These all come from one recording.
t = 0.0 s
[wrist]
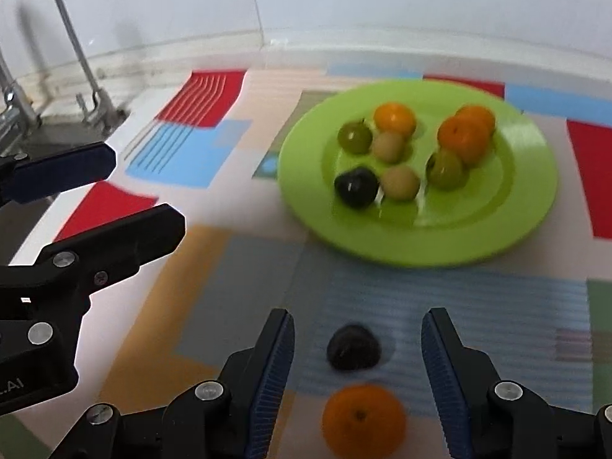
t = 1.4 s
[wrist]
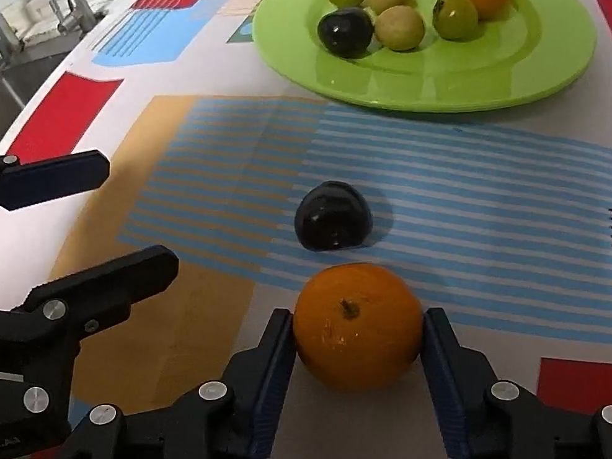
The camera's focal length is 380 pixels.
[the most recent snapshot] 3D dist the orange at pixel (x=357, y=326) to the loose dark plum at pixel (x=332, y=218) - 4.5 centimetres.
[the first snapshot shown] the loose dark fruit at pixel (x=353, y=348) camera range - 18.5 centimetres.
